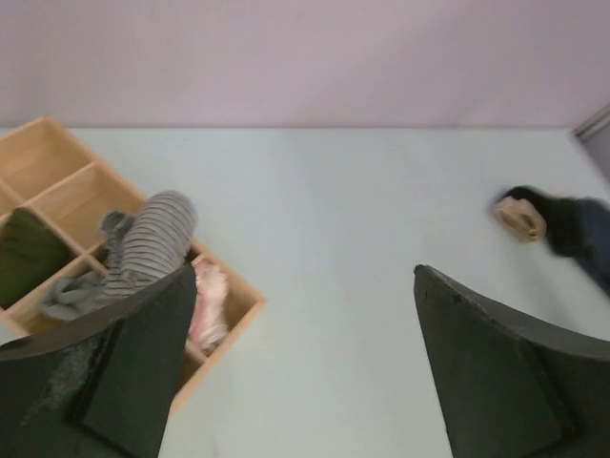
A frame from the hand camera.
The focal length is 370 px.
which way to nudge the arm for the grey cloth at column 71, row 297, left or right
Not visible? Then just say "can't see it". left
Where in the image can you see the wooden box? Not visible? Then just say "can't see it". column 38, row 157
